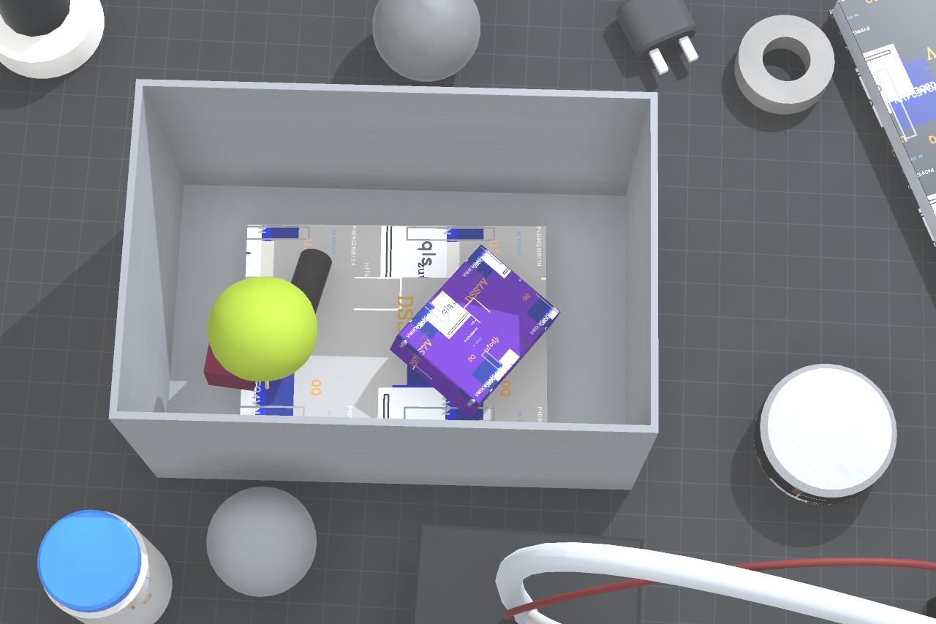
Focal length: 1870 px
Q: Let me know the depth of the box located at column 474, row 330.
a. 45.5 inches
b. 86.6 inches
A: a. 45.5 inches
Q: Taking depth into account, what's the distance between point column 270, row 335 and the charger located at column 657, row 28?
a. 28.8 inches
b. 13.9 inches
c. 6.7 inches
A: b. 13.9 inches
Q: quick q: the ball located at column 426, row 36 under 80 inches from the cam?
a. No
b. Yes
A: b. Yes
